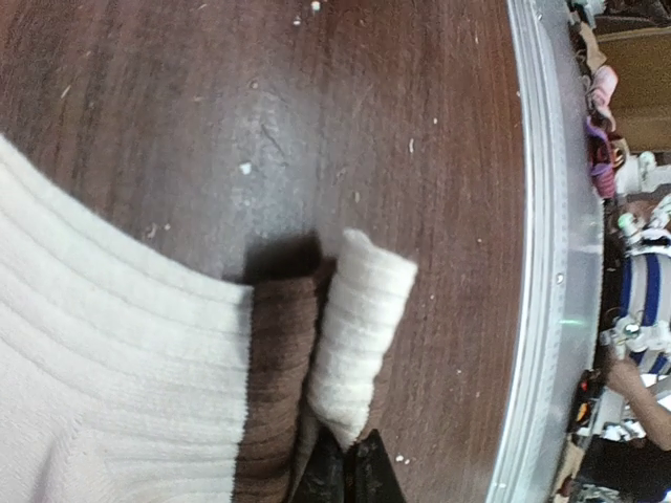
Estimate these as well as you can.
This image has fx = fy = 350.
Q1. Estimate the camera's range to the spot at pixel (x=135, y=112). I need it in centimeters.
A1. Approximately 6 cm.

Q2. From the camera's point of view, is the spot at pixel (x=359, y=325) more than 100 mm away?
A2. No

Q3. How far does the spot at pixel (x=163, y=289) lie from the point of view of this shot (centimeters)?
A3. 7 cm from the camera.

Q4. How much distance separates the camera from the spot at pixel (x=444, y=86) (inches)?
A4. Around 6 in.

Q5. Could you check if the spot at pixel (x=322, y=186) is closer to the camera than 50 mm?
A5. No

